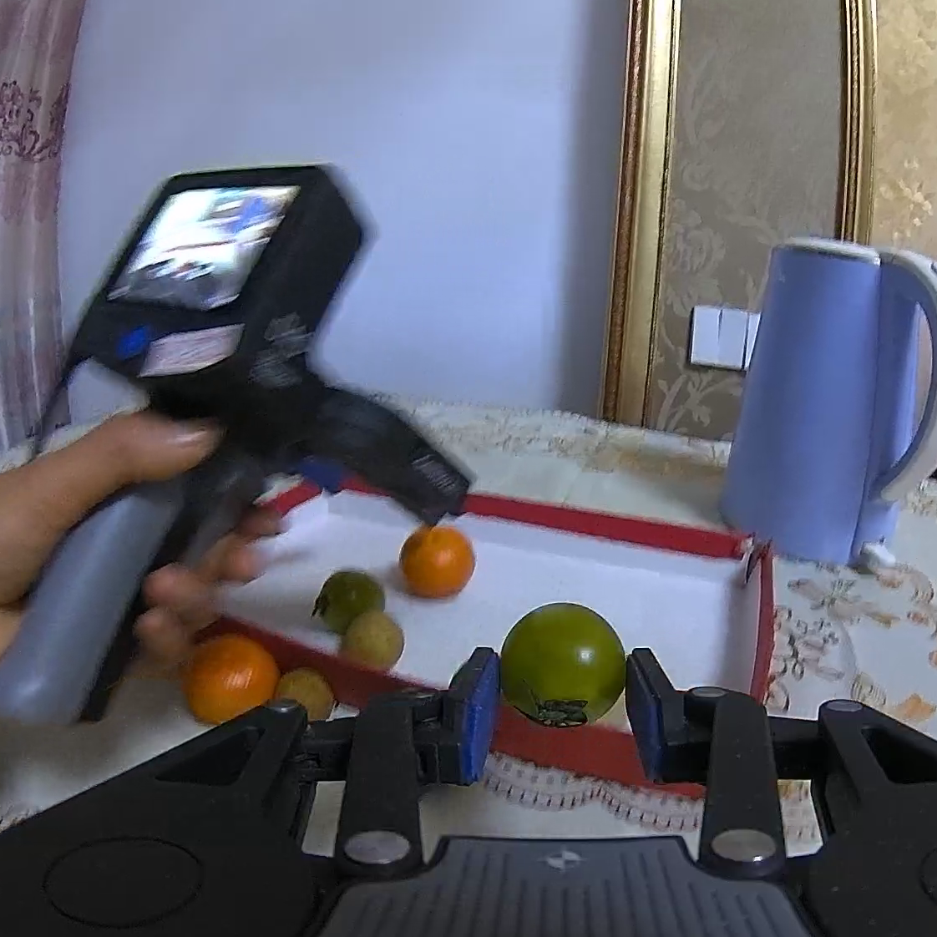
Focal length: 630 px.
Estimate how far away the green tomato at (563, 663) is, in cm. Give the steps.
Physical span ≈ 2.9 cm
Edge pixels: (563, 602), (563, 727)
Apparent span = 727 - 602 = 125 px
Depth = focal length × physical span / apparent span = 630 × 2.9 / 125 = 14.6 cm
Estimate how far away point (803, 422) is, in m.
0.411
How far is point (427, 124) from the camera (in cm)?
90.2
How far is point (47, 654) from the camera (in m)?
0.134
